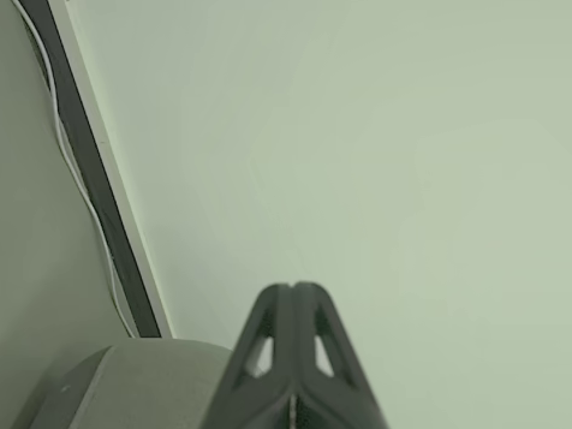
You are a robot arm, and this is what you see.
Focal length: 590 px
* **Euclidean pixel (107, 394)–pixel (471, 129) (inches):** 22.6
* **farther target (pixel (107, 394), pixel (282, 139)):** pixel (282, 139)
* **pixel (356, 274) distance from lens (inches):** 36.1
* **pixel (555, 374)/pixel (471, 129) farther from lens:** pixel (555, 374)
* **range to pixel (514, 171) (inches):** 31.0
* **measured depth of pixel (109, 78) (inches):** 32.7
